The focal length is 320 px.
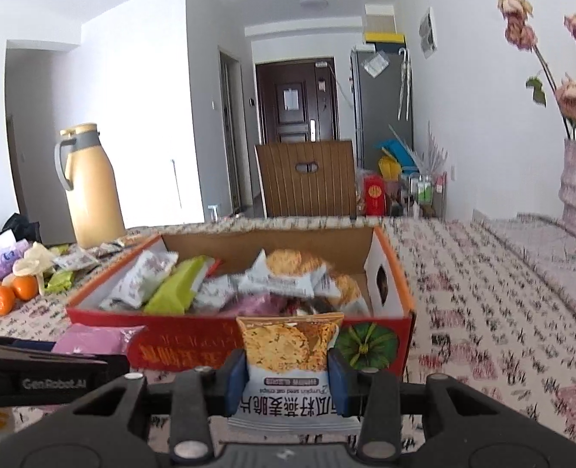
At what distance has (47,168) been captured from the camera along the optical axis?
302.6 cm

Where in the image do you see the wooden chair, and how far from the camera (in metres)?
[307, 177], 1.259 metres

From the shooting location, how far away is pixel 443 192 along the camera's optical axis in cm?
193.2

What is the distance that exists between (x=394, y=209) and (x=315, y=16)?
10.725ft

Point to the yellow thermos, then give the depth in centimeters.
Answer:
(92, 185), 65.7 centimeters

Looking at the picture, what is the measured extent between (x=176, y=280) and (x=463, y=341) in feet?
0.987

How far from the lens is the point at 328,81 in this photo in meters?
4.367

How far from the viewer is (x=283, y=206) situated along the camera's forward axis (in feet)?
4.134

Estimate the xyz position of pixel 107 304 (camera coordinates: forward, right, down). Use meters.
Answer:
(0.299, -0.195, 0.070)

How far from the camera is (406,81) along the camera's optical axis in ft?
8.703

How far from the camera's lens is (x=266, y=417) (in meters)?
0.113

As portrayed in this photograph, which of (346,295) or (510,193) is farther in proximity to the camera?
(510,193)

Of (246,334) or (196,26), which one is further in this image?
(196,26)

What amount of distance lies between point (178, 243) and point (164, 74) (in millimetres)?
2749

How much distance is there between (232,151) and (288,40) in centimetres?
206.5

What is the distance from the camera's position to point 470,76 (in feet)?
4.241

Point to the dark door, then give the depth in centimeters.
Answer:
(294, 99), 454.7 centimeters

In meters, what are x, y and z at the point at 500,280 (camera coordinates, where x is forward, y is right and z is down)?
(0.390, 0.311, 0.056)

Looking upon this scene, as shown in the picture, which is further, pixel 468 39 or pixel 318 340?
pixel 468 39

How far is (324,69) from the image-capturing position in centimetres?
430.6
